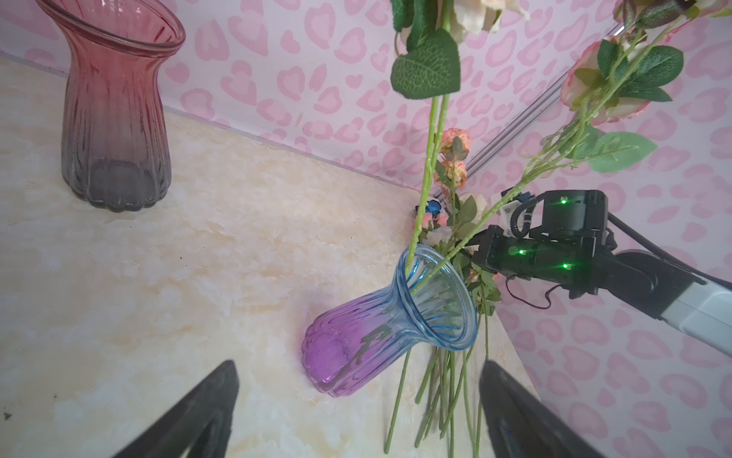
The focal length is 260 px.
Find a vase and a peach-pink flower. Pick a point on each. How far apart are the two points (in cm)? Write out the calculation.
Vase: pixel (362, 334), depth ≈ 28.5 cm
Peach-pink flower: pixel (629, 107), depth ≈ 25.0 cm
Offset in the image plane ≈ 34.1 cm
Depth offset = 28.5 − 25.0 = 3.5 cm
Total distance = √(offset in the image plane² + depth offset²) = √(34.1² + 3.5²) = 34.3 cm
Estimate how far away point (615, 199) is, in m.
0.611
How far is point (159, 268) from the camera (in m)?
0.320
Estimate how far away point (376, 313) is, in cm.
27.2
